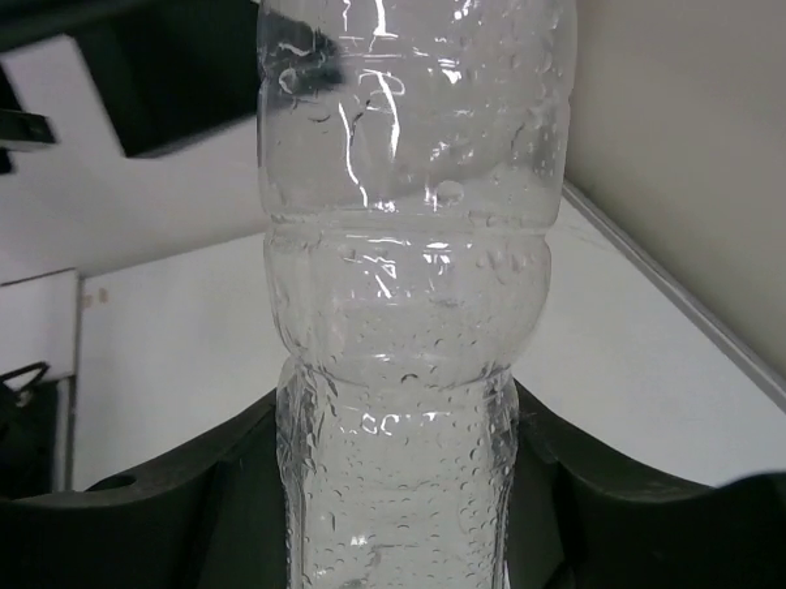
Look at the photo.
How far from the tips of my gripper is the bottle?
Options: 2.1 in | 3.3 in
3.3 in
